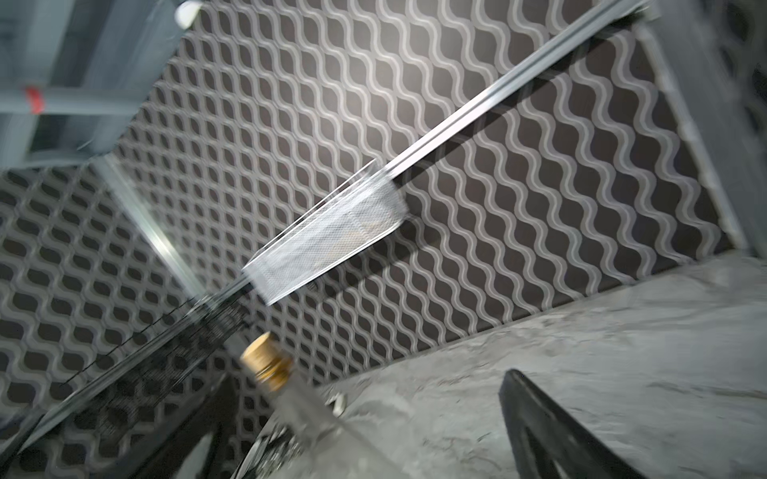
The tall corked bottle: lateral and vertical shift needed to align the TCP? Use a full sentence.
The lateral and vertical move bringing the gripper in line with the tall corked bottle is 2.6 centimetres to the left and 14.6 centimetres down.
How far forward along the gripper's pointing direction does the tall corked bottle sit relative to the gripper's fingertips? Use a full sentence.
The axial distance from the jaws to the tall corked bottle is 5.1 centimetres.
